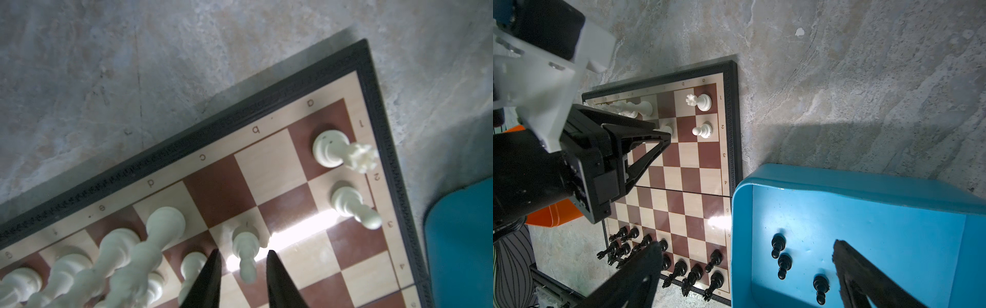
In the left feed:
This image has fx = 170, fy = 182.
Question: How much distance separates the camera from the white pawn seen at (246, 248)? Use cm. Return JSON.
Answer: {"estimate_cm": 9.4}

Question: is the white rook seen at (329, 148) further away than 18 cm from cam
Return JSON.
Answer: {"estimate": false}

Question: depth of the spot at (195, 24)
Use cm. Return JSON.
Answer: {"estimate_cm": 9.2}

Question: Say the depth of the spot at (56, 270). Use cm. Return JSON.
Answer: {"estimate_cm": 9.5}

Question: depth from camera for the spot at (417, 279)
Use cm. Return JSON.
Answer: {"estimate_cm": 11.4}

Question: Please determine how far apart the white pawn seen at (246, 248) and the white rook seen at (329, 148) are. Use cm. Return JSON.
Answer: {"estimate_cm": 6.4}

